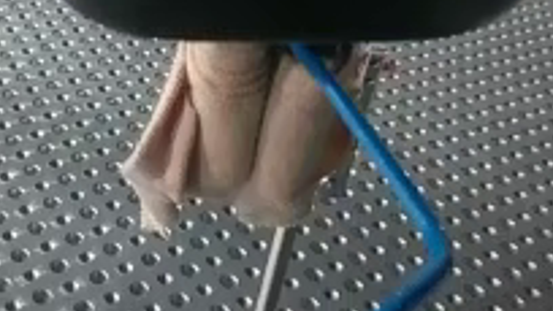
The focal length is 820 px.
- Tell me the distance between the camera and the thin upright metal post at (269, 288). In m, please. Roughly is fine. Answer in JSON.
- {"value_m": 0.34}
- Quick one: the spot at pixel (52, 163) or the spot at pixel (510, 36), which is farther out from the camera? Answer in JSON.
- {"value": "spot at pixel (510, 36)"}
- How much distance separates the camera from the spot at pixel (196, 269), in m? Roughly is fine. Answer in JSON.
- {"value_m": 0.41}
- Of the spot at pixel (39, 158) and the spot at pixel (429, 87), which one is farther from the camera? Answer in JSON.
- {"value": "spot at pixel (429, 87)"}
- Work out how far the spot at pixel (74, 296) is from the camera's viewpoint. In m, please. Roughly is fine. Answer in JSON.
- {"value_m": 0.38}
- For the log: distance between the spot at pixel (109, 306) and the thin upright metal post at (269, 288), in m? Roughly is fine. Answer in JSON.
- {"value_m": 0.08}
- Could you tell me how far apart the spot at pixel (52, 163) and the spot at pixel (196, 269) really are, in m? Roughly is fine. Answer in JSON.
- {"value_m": 0.11}
